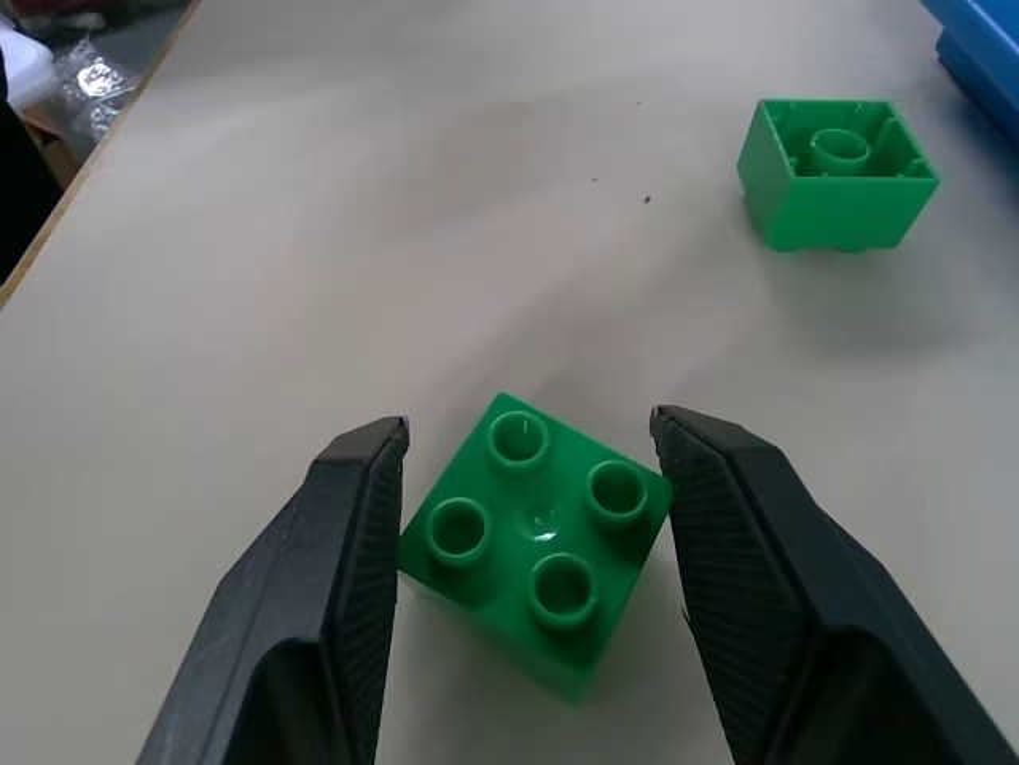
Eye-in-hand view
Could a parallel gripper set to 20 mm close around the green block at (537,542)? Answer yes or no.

No.

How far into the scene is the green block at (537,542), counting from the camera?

Approx. 89 mm.

